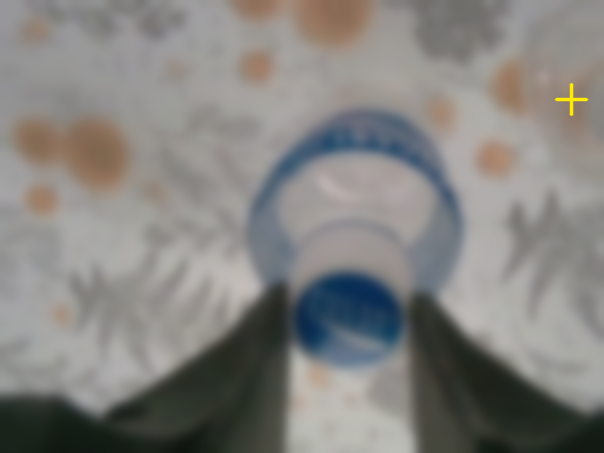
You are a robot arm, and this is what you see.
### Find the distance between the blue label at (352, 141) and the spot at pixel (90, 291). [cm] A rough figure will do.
30 cm

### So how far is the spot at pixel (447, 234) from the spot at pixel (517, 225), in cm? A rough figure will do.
16 cm

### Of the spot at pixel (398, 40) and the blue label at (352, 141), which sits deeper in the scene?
The spot at pixel (398, 40)

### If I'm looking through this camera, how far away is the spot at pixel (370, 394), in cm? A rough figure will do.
8 cm

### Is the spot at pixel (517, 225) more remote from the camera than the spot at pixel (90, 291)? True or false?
False

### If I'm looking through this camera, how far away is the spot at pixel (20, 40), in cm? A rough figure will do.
37 cm

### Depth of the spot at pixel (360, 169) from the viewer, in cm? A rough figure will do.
17 cm

